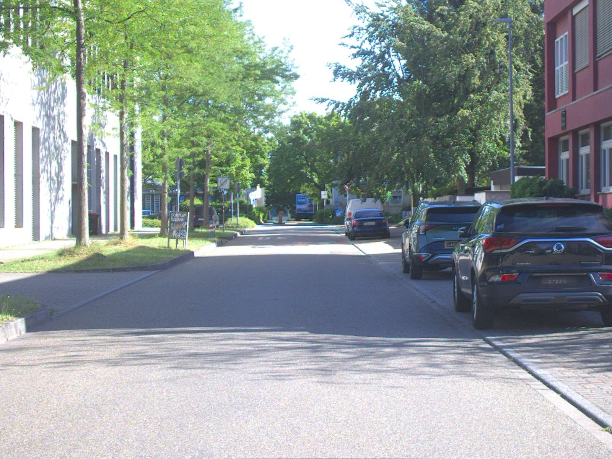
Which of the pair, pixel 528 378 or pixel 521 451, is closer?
pixel 521 451

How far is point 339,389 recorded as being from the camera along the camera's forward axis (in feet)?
36.0

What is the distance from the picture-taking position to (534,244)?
1534cm

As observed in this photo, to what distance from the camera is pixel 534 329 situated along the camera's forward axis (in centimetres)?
1624

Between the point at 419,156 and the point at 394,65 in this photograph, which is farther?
the point at 394,65

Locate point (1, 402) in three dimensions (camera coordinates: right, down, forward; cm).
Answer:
(-241, 136, 1039)

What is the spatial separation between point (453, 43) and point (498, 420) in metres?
46.8

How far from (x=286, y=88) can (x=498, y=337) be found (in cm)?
6131

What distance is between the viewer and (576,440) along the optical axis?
8.75 meters

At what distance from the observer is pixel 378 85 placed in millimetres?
57495

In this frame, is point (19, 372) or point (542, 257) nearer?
point (19, 372)

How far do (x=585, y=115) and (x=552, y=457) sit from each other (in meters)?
31.5

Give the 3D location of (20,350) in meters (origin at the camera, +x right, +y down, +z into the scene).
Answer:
(-3.12, 1.31, 14.39)

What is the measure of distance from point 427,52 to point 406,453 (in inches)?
1960

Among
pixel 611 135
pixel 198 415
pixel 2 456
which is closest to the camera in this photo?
pixel 2 456

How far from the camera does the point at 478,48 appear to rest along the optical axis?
56379 mm

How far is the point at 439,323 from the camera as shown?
17.3 metres

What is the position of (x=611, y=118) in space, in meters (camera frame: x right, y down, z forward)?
(8.21, -2.97, 35.16)

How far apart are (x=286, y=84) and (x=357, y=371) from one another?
210ft

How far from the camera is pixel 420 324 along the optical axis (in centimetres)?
1711

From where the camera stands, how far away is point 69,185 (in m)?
54.2

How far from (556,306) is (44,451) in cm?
853

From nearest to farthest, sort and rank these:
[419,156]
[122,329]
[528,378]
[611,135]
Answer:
1. [528,378]
2. [122,329]
3. [611,135]
4. [419,156]
